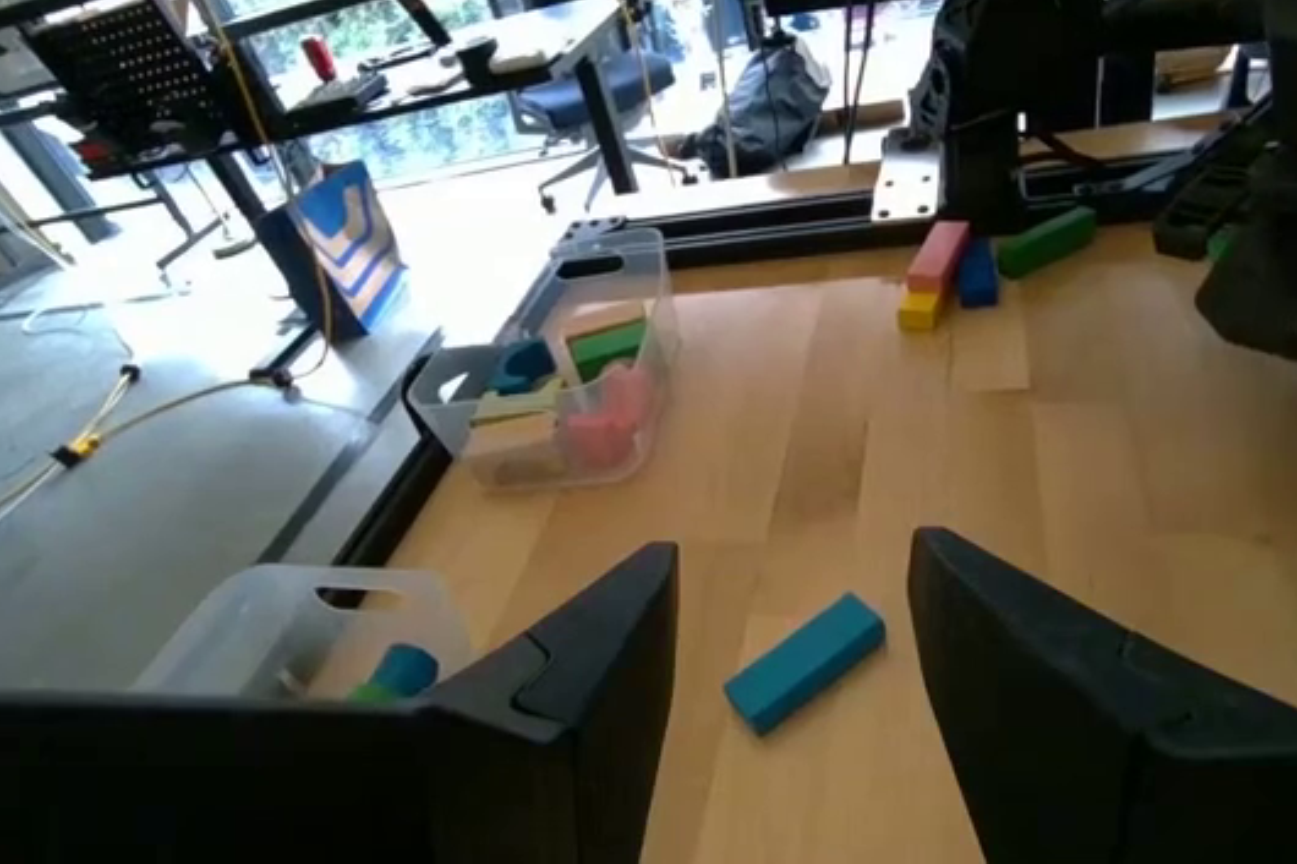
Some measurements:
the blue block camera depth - 35.2 centimeters.
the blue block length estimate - 7.7 centimeters.
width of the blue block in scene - 2.7 centimeters.
